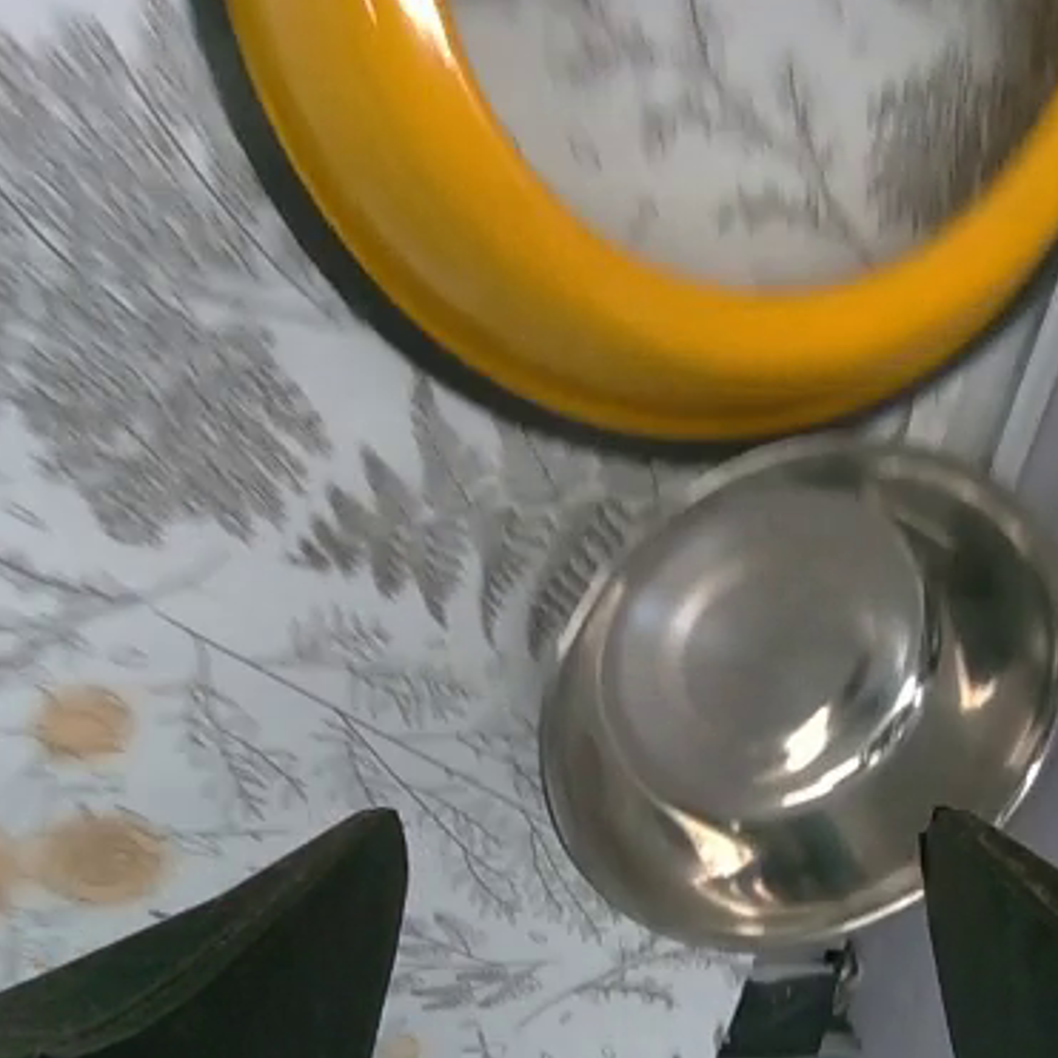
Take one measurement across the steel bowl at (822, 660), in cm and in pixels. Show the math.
Real span ≈ 14.2 cm
Edge pixels: (596, 887), (1013, 502)
Span in the image = √((1013 - 596)² + (887 - 502)²) = 568 px
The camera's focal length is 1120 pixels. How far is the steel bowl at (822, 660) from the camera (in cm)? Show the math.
Depth = focal length · real span / span in the image = 1120 · 14.2 / 568 = 28.0 cm
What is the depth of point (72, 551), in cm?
24.7
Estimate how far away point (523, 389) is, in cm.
25.5
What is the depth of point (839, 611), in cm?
29.8
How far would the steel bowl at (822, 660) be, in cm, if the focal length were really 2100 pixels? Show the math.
Depth = focal length · real span / span in the image = 2100 · 14.2 / 568 = 52.5 cm
